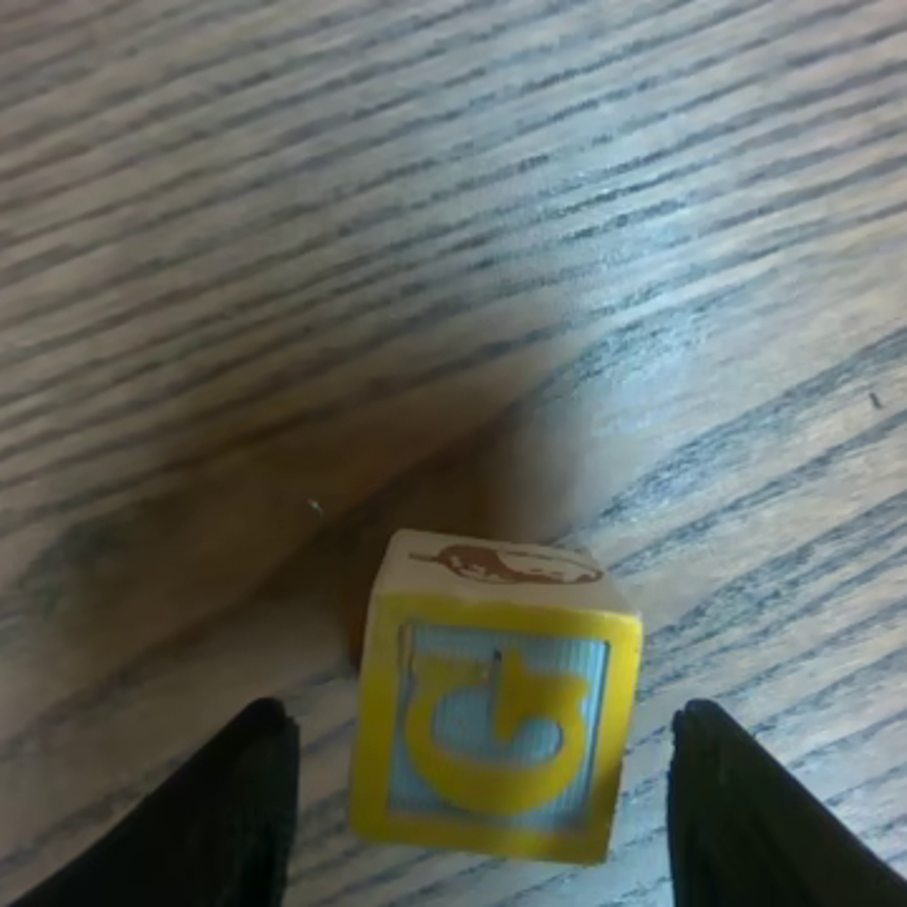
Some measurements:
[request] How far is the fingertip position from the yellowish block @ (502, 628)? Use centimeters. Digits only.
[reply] 2
